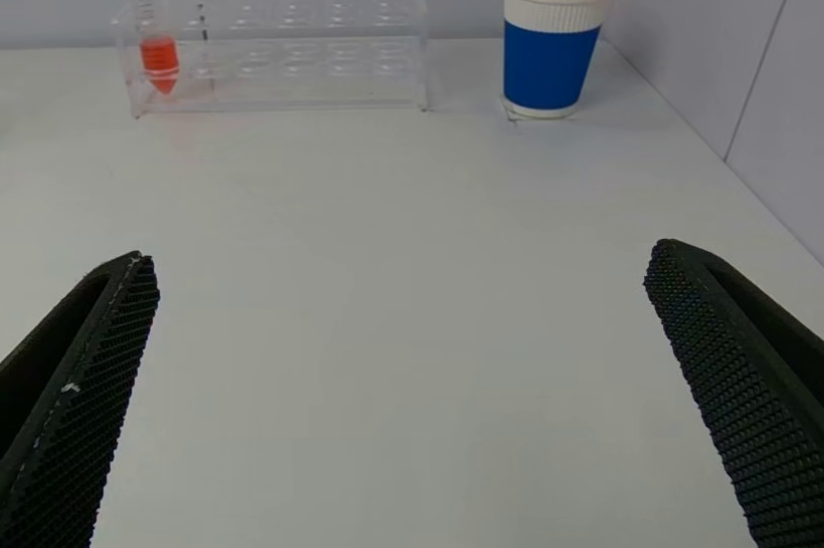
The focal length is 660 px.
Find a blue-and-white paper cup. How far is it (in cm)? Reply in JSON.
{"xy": [550, 22], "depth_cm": 45.1}
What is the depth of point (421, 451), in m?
0.26
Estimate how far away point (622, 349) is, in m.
0.31
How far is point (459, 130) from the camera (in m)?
0.49
